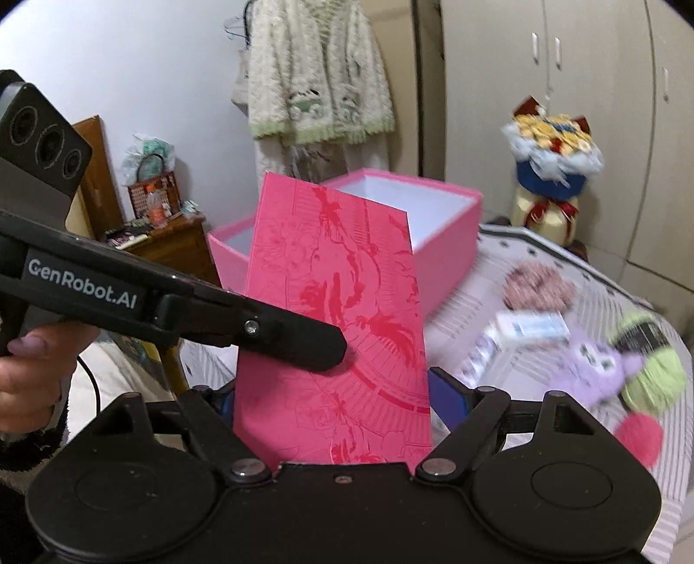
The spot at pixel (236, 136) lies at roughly 145.5 centimetres from the camera.
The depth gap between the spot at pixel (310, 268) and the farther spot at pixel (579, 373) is 10.5 centimetres.
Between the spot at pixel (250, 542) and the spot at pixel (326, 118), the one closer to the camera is the spot at pixel (250, 542).
